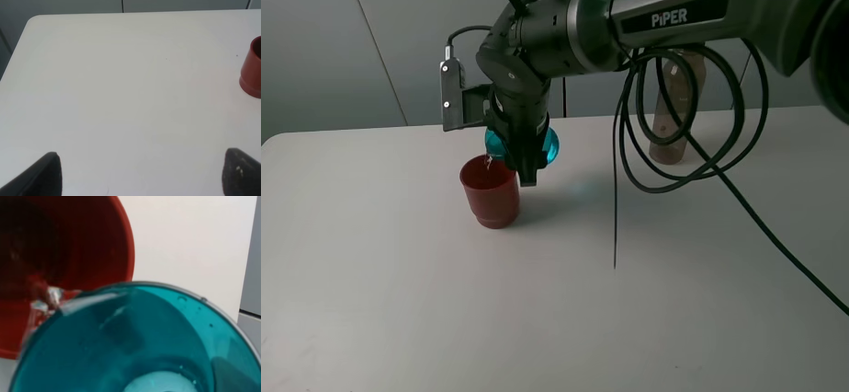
In camera coordinates, the red cup located at (68, 249) has a depth of 17.6 cm.
The depth at pixel (189, 207) is 23.5 cm.
Judging by eye, pixel (77, 244) is 16.8 cm from the camera.
The straight-line distance between pixel (26, 259) and the red cup located at (68, 249) is 2.7 cm.
From the lens, pixel (247, 329) is about 46.9 cm away.
The image puts pixel (18, 251) at a depth of 16.8 cm.
Pixel (21, 237) lies at a distance from pixel (46, 250) of about 1.7 cm.
